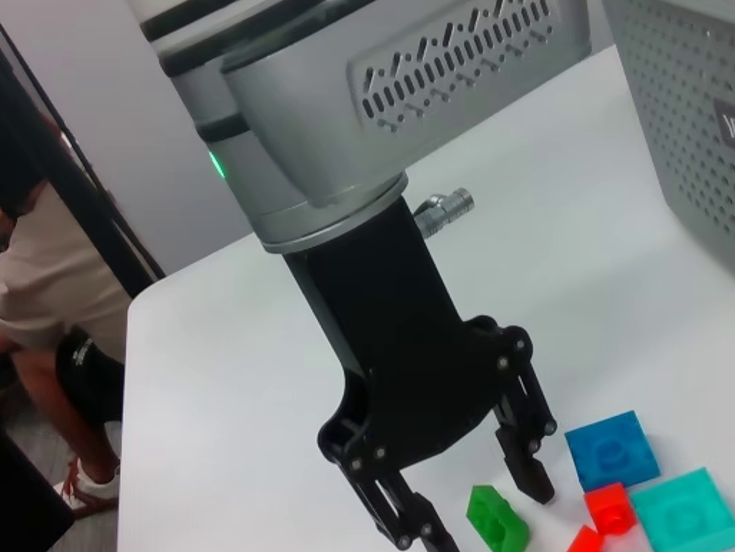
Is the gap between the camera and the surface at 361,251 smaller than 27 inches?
Yes
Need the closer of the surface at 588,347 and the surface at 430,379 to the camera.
The surface at 430,379
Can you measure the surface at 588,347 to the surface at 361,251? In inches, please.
7.7 inches
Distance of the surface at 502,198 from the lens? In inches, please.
23.6 inches
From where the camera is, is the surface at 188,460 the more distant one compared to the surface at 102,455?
No
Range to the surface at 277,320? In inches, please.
23.6 inches
